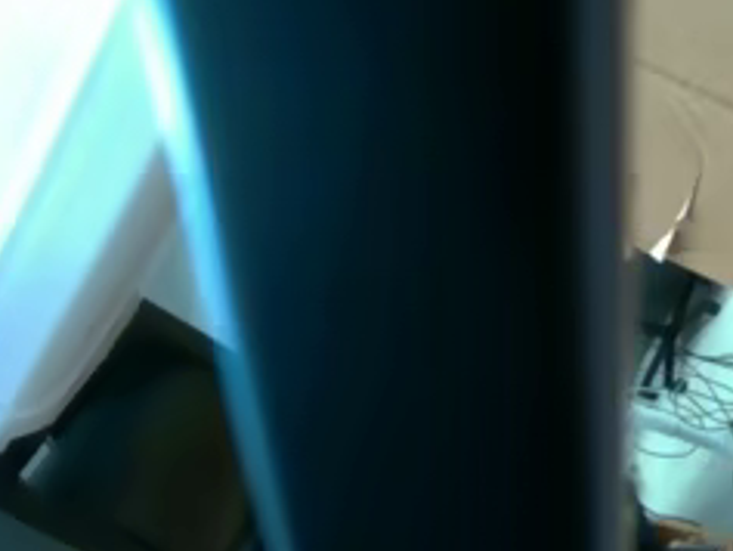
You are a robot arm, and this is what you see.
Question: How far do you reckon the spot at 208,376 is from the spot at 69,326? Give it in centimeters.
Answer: It comes to 7.5 cm.

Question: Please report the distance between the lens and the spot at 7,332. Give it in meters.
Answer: Depth: 0.255 m.

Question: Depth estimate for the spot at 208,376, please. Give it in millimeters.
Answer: 322 mm from the camera.

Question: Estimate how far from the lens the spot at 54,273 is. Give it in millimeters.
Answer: It's about 244 mm away.

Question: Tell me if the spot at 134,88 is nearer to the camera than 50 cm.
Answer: yes

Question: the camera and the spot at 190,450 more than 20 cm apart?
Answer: yes

